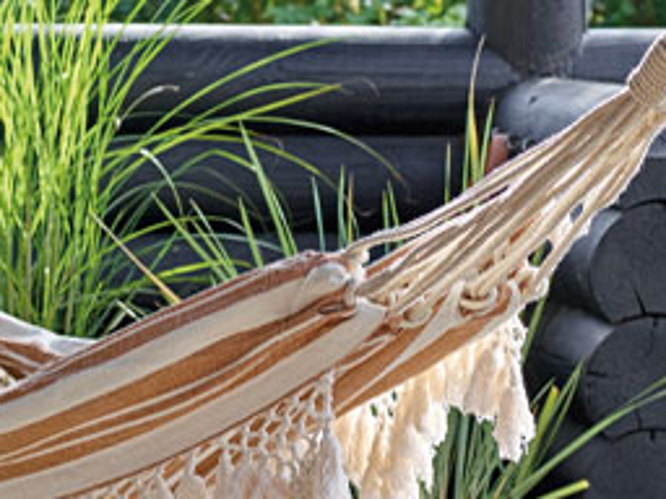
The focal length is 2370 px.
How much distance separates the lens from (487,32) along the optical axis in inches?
146

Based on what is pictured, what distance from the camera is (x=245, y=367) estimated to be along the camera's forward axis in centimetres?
232

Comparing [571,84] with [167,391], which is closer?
[167,391]

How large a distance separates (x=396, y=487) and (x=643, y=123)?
20.5 inches

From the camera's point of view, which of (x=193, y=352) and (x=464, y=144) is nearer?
(x=193, y=352)

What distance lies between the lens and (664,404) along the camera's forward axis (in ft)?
10.5

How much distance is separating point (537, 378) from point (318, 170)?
51 cm

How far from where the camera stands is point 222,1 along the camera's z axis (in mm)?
5769

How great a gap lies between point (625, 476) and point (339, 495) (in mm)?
965

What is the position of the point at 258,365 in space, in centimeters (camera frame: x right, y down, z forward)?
(-7, 11, 233)

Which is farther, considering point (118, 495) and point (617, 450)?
point (617, 450)

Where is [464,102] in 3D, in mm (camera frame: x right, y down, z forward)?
(204, -229, 3718)

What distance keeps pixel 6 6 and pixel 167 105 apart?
455mm

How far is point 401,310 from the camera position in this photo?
7.67 feet

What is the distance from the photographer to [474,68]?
360 cm

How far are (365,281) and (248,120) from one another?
4.55ft

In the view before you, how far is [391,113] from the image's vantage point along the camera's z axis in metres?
3.70

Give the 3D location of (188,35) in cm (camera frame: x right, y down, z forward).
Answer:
(-22, -33, 364)

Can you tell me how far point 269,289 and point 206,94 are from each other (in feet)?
4.44

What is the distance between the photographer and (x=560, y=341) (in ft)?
11.1

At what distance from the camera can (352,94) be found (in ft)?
12.1
